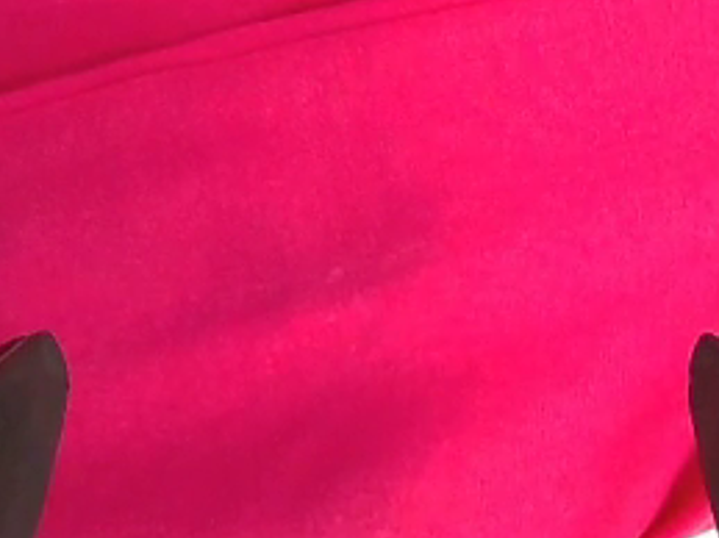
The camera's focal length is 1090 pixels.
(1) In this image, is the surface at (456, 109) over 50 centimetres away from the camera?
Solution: No
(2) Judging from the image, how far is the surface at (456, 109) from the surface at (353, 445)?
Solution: 6.2 centimetres
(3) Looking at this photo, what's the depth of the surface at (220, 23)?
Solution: 17.5 centimetres
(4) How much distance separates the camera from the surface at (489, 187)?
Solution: 19.4 centimetres
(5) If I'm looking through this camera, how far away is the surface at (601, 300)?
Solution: 20.5 centimetres
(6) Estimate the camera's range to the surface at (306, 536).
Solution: 19.4 centimetres
